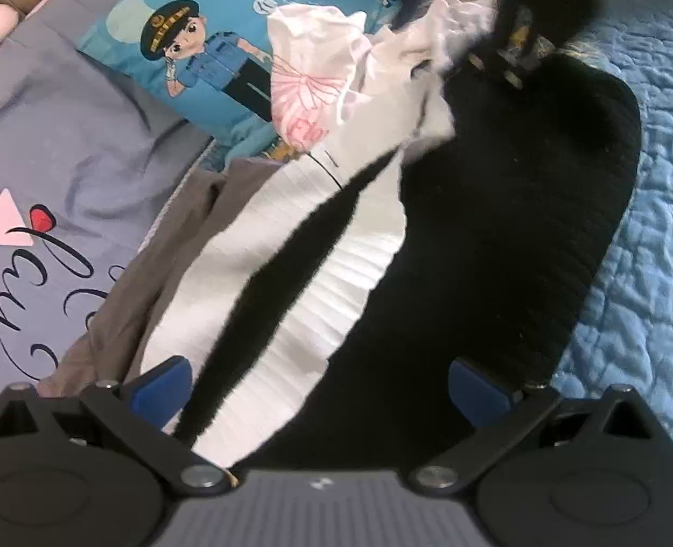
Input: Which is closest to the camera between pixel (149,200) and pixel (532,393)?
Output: pixel (532,393)
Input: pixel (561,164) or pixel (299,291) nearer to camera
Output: pixel (561,164)
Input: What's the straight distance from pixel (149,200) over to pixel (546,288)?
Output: around 55.0 cm
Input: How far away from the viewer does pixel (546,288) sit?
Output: around 16.8 cm
